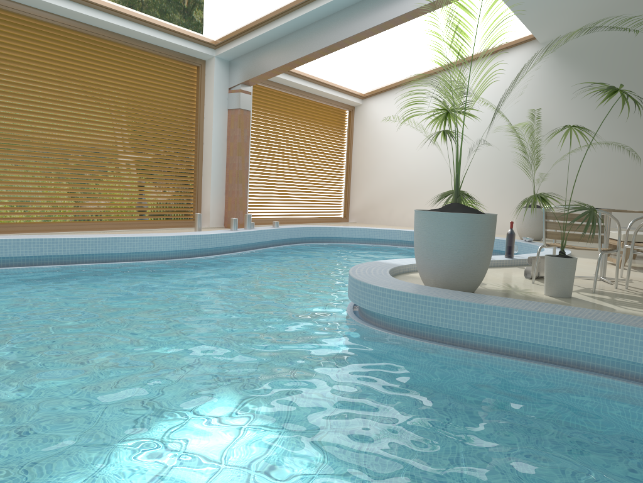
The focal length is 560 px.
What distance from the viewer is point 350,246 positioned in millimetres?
10797

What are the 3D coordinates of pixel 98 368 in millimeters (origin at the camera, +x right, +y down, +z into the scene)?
(-1209, 687, 3025)

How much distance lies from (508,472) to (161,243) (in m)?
6.05

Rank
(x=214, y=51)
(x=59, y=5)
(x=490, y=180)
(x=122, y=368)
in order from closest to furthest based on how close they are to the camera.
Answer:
(x=122, y=368) → (x=59, y=5) → (x=214, y=51) → (x=490, y=180)

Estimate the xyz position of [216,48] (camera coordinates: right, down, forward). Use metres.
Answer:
(-1.85, -3.40, 9.85)

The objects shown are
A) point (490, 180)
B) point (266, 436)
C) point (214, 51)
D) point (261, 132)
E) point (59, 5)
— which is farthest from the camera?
point (490, 180)

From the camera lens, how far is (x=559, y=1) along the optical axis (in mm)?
9865

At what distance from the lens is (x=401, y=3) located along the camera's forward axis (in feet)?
27.2

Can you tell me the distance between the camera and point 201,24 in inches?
841

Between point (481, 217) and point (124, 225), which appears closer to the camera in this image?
point (481, 217)

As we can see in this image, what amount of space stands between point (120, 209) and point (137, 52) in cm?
255

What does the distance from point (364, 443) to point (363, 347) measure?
1.44m

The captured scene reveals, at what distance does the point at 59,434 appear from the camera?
7.26ft

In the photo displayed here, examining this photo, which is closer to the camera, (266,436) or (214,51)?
(266,436)

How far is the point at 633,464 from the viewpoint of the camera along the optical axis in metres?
2.20

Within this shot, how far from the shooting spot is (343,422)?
8.07 ft

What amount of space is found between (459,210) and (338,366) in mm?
1801

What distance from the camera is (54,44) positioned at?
7.90 metres

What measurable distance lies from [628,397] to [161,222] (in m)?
7.95

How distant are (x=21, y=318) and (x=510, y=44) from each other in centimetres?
1134

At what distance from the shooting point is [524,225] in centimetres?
1110

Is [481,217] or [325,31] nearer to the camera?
[481,217]

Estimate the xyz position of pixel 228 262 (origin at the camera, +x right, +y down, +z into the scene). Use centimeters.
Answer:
(-127, 29, 757)
